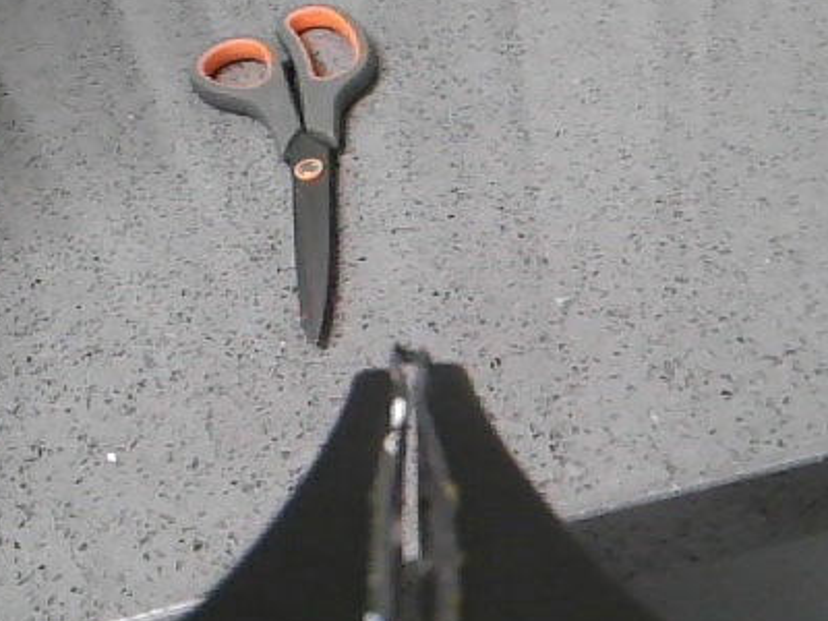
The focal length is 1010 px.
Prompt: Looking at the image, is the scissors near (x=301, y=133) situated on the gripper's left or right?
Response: Left, I think.

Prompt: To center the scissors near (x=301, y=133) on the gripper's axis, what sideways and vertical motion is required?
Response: It's 0.039 metres left and 0.056 metres down.

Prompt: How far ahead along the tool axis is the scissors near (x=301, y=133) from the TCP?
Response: Still 0.275 metres.

